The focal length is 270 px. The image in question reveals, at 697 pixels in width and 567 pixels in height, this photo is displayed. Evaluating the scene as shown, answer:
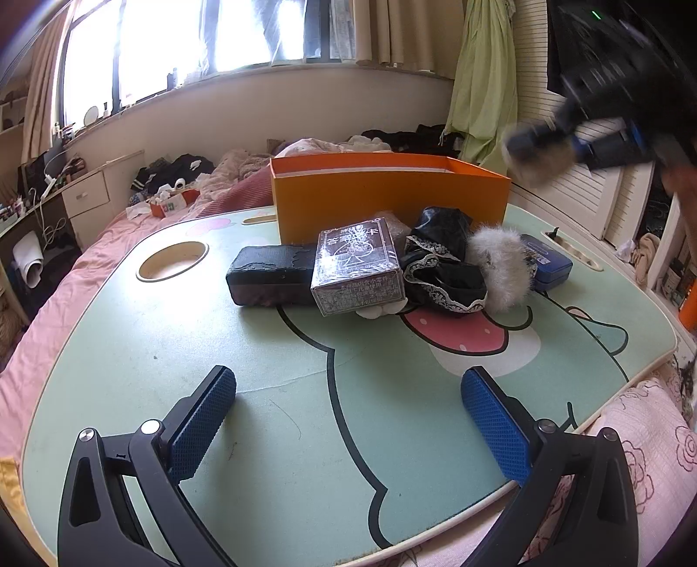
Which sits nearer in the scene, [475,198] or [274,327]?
[274,327]

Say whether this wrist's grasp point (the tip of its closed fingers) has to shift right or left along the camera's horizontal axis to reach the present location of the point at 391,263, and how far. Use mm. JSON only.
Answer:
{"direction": "right", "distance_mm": 20}

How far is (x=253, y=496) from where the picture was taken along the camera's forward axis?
0.237 feet

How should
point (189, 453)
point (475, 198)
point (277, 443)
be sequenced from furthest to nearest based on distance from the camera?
point (475, 198) > point (277, 443) > point (189, 453)

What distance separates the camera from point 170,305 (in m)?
0.163

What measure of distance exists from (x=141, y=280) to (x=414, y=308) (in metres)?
0.231

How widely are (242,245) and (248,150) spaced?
1.260 meters

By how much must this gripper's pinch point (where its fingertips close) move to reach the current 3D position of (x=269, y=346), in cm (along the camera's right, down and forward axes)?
(-4.0, -0.7, 0.5)

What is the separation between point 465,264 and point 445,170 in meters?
0.246

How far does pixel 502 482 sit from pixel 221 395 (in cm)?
11.8

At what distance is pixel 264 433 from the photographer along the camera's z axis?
9.5 centimetres

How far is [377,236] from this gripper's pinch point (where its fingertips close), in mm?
67

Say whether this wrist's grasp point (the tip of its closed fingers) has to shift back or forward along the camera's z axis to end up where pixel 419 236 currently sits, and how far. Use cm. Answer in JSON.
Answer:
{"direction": "forward", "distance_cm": 3.6}

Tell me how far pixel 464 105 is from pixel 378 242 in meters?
1.149

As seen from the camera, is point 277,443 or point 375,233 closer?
point 277,443

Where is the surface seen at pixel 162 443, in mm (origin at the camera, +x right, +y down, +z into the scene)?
(-54, 43, 55)

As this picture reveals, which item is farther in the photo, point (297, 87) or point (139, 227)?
point (297, 87)

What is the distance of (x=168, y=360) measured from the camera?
0.123 m

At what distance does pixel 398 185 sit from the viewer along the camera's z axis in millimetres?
201

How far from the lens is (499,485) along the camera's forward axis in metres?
0.071

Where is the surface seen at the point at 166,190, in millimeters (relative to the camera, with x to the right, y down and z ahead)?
(-766, -436, 888)

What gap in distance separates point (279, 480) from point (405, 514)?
4.7cm

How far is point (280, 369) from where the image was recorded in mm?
123

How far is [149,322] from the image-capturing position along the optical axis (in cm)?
14.7

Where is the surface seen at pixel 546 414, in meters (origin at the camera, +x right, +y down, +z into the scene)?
(0.097, 0.059, 0.093)

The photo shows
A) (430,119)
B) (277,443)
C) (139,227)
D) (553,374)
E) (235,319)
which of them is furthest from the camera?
(430,119)

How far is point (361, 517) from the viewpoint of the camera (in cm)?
6.8
